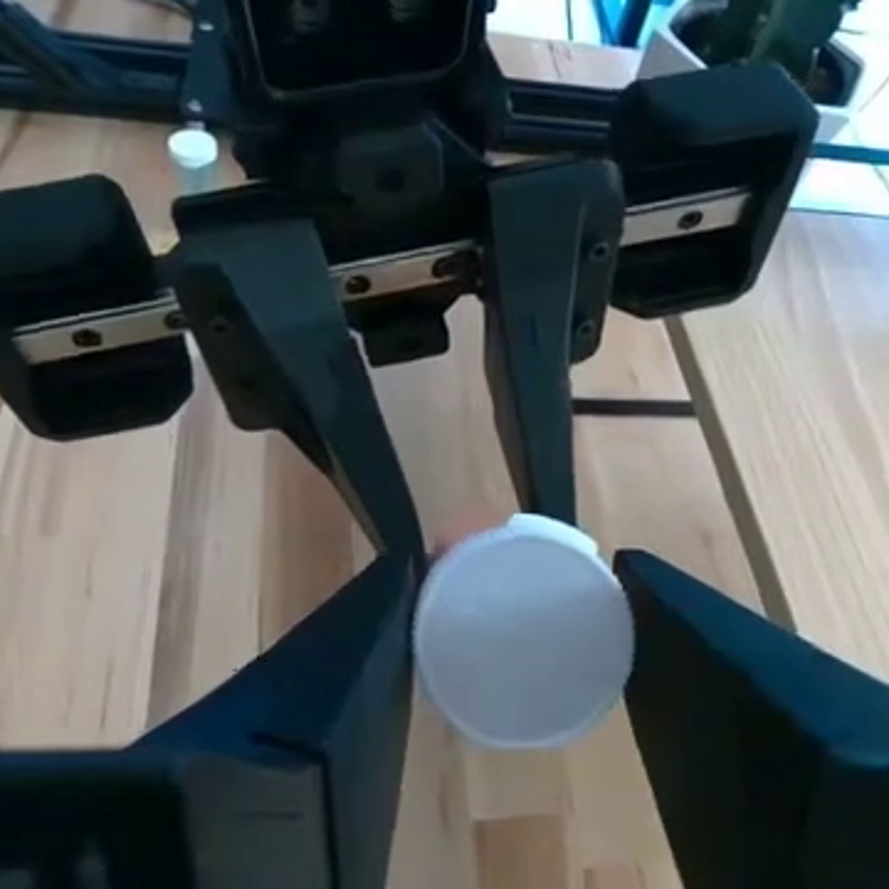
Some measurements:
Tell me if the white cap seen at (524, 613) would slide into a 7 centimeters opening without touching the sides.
Yep
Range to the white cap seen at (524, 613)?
Approximately 9.6 centimeters
